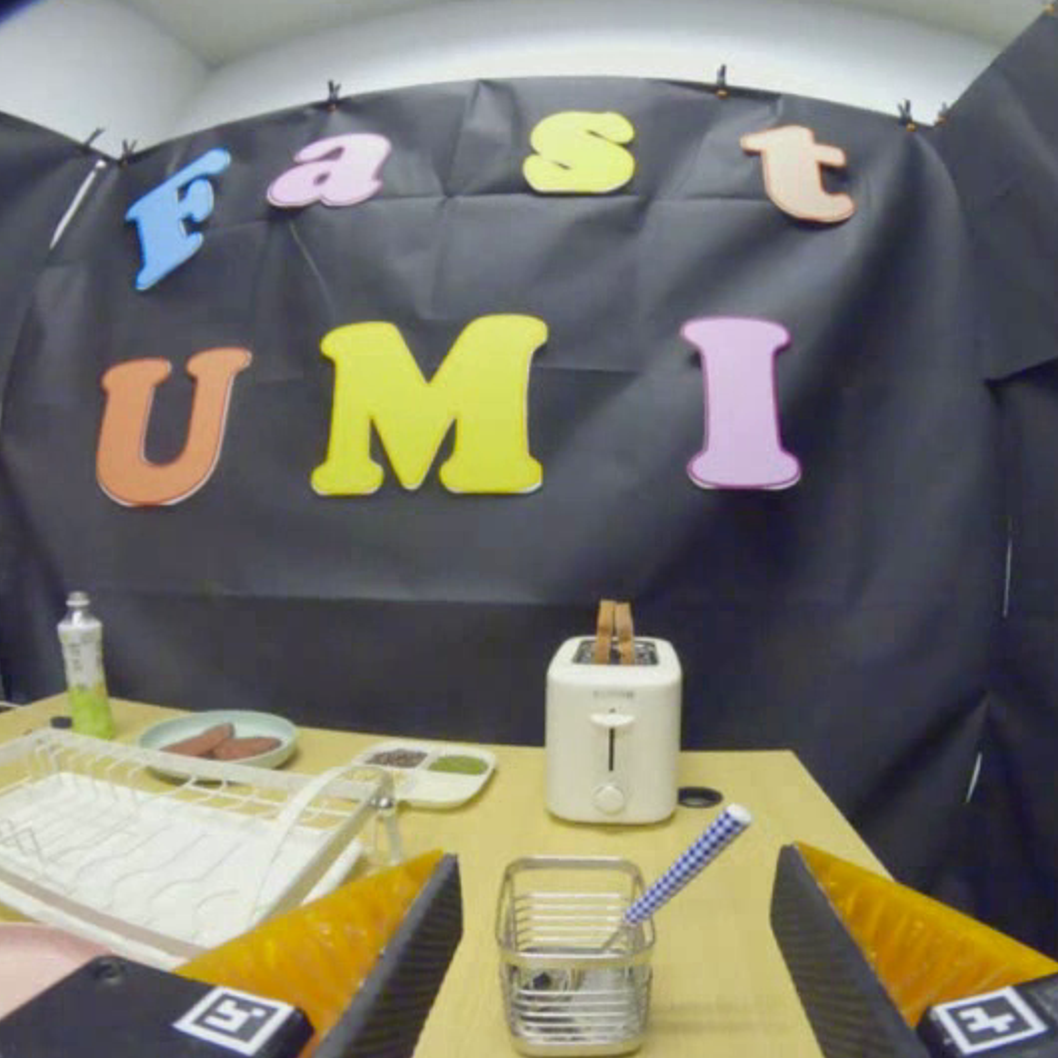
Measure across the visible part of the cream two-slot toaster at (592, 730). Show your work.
Actual size ≈ 11.8 cm
Opposite edges: (545, 729), (679, 733)
Size in the image = √((679 - 545)² + (733 - 729)²) = 134 px
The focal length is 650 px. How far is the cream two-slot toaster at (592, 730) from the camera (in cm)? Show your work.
Depth = focal length · actual size / size in the image = 650 · 11.8 / 134 = 57.2 cm
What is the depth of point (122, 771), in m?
0.546
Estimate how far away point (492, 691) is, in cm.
89.8
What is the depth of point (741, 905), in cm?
41.8
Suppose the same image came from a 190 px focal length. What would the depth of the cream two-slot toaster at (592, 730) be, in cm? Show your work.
Depth = focal length · actual size / size in the image = 190 · 11.8 / 134 = 16.7 cm
